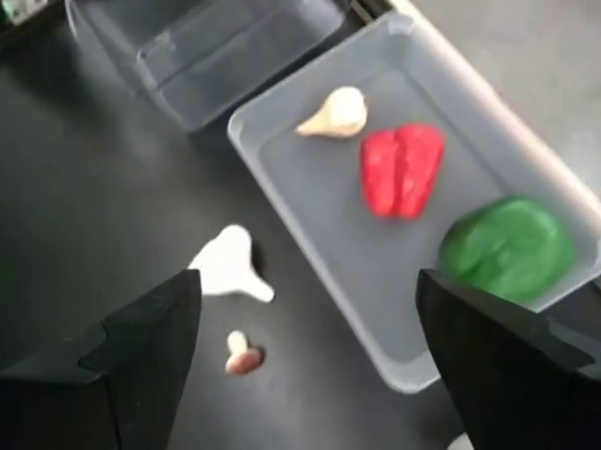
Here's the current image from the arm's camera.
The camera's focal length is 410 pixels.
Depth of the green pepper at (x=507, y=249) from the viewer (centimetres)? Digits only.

27.8

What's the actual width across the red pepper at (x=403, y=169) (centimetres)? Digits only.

5.8

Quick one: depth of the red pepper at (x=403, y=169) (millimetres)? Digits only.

315

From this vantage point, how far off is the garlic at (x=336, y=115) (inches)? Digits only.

14.3

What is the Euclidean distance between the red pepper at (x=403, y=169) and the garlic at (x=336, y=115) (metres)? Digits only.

0.085

